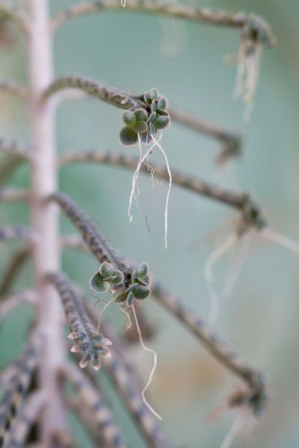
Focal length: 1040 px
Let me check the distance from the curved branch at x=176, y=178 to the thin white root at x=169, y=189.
9.4 centimetres.

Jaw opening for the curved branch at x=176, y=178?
0.4 centimetres.

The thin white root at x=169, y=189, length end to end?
2.7 centimetres.

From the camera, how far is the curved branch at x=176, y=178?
33.9 centimetres.

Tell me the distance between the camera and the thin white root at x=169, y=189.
24.5 centimetres.

